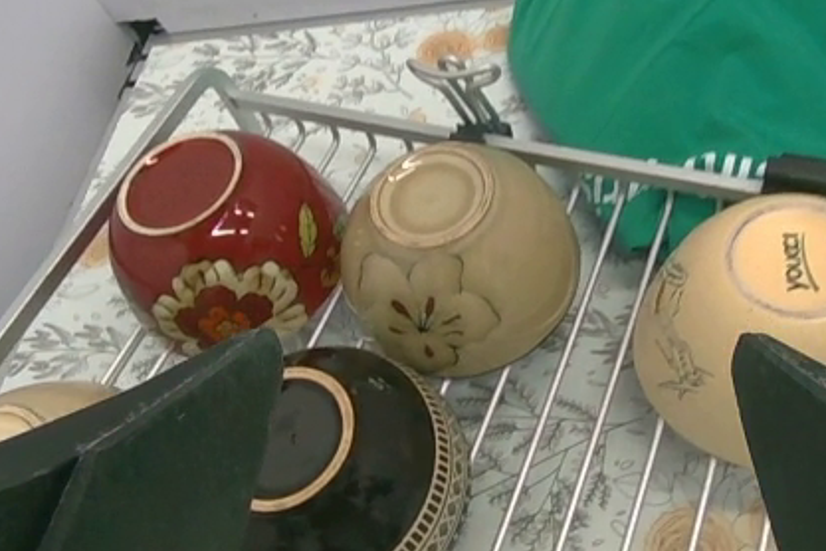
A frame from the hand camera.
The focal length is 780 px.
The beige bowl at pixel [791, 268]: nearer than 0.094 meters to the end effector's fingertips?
no
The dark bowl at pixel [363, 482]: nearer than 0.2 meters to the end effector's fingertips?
yes
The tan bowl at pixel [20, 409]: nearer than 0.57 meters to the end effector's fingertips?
yes
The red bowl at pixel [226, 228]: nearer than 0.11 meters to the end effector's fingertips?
no
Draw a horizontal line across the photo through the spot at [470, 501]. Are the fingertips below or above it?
above
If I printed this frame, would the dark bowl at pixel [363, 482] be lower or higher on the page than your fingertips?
lower
